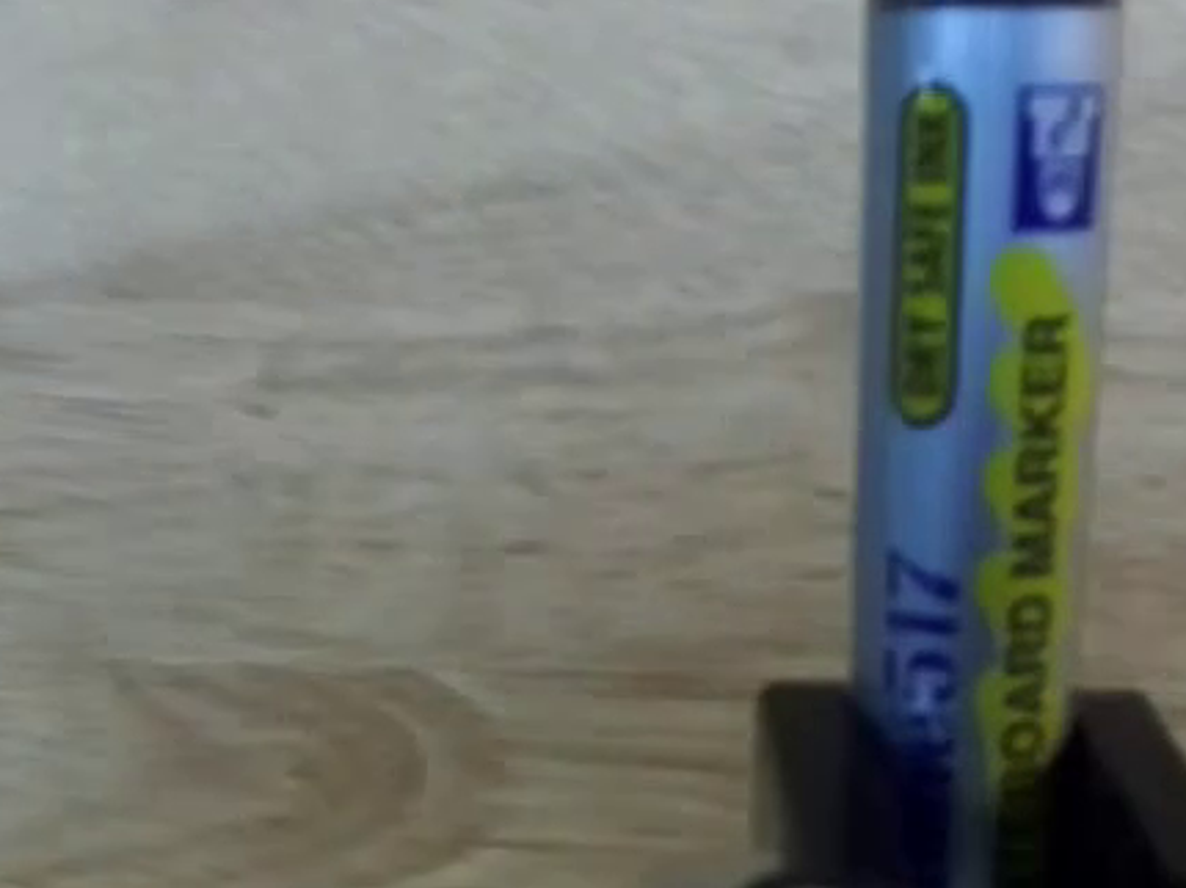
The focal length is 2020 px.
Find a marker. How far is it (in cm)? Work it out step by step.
Pixel: (991, 42)
Edge pixels: (855, 496), (1081, 502)
Size in pixels = √((1081 - 855)² + (502 - 496)²) = 226 px
True size ≈ 1.7 cm
Depth = focal length · true size / size in pixels = 2020 · 1.7 / 226 = 15.2 cm
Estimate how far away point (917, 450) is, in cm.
15.3
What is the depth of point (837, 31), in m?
0.264
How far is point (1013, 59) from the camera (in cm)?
14.3
